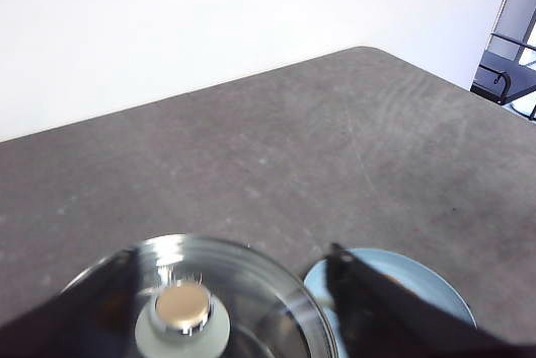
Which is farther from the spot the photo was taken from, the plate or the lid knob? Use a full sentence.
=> In terms of distance to the camera, between the plate and the lid knob the larger belongs to the plate.
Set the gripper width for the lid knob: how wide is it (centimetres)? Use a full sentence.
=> The true width of the lid knob is 3.8 cm.
